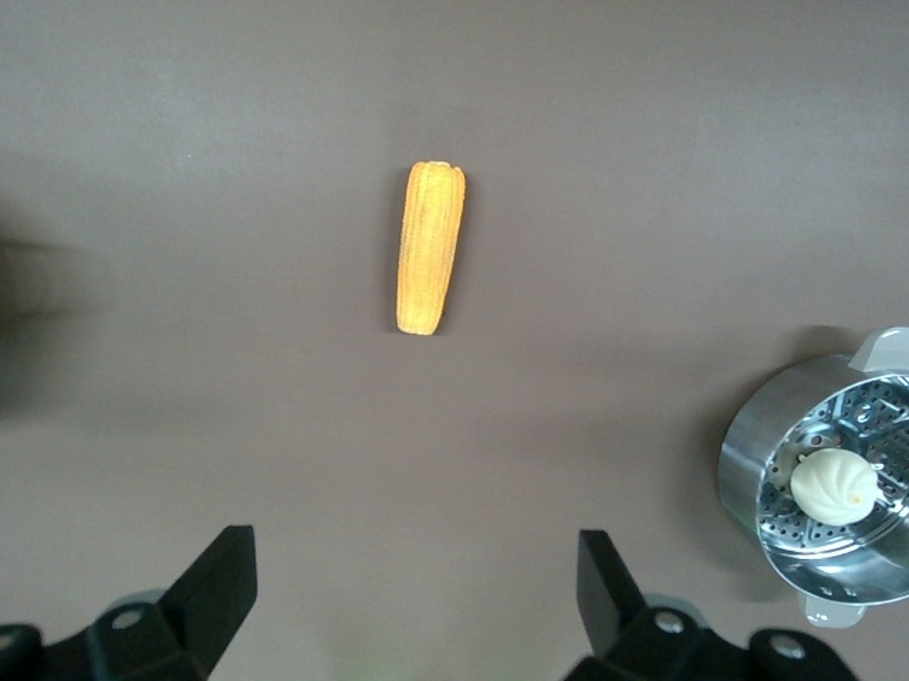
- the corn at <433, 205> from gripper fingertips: 35.4 cm
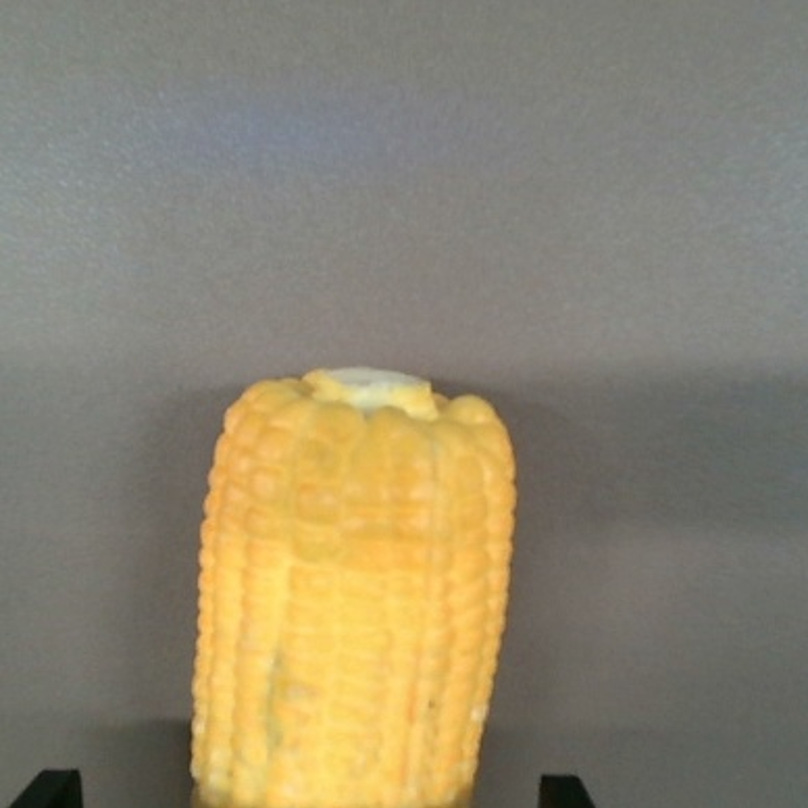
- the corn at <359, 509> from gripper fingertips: 7.8 cm
